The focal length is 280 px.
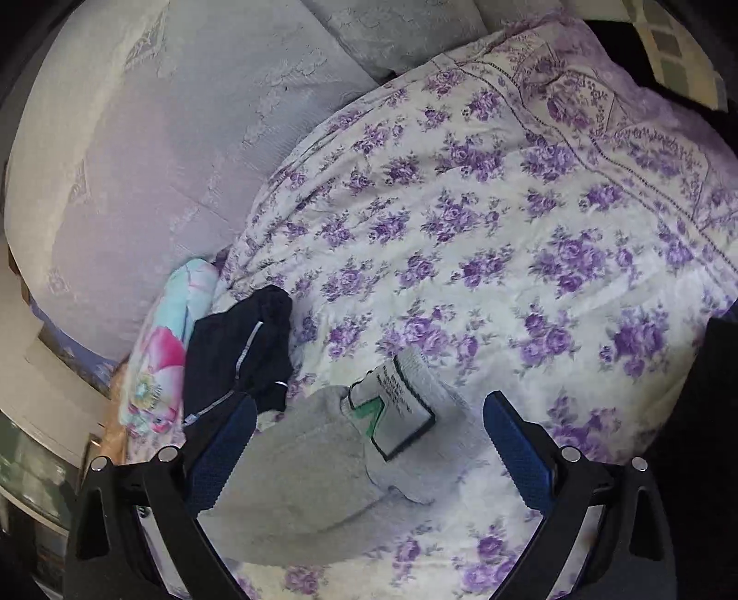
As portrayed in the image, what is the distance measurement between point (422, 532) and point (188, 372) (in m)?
0.425

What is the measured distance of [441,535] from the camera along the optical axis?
145 millimetres

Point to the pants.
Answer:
(300,461)

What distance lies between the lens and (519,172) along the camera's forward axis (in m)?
0.285

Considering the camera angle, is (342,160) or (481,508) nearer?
(481,508)

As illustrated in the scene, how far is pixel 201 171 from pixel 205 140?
0.078 metres

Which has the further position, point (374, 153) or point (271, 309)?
point (374, 153)

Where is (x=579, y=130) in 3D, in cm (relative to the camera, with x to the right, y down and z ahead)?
(27.7, -24.6, 24.1)

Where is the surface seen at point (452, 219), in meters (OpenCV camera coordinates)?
(0.099, -0.117, 0.324)

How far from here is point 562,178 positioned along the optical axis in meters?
0.248

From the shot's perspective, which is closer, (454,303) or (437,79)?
(454,303)

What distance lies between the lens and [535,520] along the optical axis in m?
0.118

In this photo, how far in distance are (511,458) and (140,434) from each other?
36.20 inches

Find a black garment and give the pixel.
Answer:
(711, 415)

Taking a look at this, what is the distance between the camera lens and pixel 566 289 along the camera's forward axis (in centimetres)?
18.9

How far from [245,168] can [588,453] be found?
0.656 metres

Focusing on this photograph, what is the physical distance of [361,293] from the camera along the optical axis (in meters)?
0.340

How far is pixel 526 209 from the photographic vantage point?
26.1 centimetres

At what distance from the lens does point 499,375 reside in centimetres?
19.1
